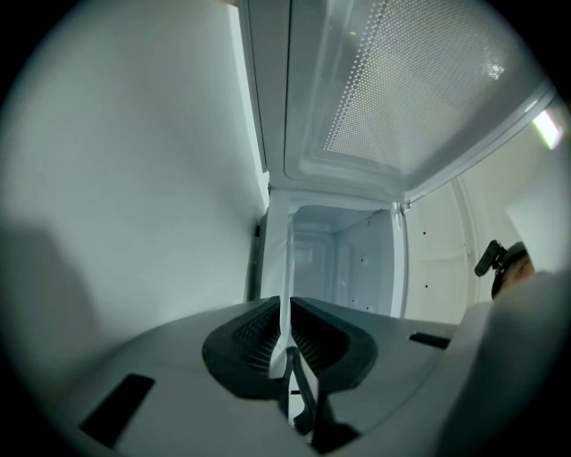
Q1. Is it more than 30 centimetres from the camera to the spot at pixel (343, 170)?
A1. Nope.

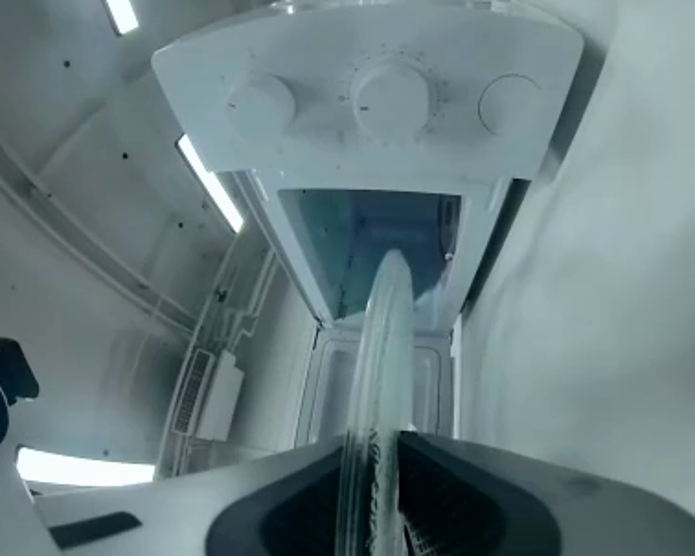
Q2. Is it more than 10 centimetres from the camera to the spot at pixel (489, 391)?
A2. Yep.

